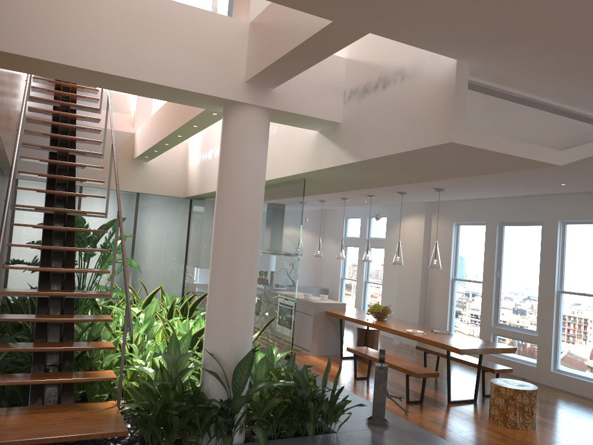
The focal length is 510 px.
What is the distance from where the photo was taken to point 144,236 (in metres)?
7.33

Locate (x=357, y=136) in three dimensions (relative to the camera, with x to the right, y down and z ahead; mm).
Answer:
(413, -587, 3505)

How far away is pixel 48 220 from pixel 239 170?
2271 mm

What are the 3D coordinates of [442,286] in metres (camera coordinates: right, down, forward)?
(2.64, 1.15, 9.27)

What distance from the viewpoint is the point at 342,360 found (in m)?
7.91

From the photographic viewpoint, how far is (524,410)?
5.20 m

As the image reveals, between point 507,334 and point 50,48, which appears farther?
point 507,334

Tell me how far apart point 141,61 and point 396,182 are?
2.26 meters

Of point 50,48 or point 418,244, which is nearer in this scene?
point 50,48

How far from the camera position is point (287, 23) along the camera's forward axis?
9.28 ft

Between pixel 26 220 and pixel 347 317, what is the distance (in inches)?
181

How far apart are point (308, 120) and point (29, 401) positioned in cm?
263

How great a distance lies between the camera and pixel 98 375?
3498 mm

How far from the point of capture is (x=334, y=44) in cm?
264

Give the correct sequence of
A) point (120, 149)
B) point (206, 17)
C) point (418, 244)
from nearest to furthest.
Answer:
point (206, 17) → point (120, 149) → point (418, 244)

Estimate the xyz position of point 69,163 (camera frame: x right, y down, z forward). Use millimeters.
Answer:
(-2290, -600, 5188)

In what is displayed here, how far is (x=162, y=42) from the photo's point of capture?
10.2 ft

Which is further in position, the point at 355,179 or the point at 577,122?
the point at 355,179

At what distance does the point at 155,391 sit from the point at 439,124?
240 cm

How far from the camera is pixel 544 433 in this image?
5148mm

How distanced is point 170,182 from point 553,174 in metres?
4.98

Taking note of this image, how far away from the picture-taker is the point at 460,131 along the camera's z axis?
8.92ft

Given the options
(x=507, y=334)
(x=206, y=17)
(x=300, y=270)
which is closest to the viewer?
(x=206, y=17)
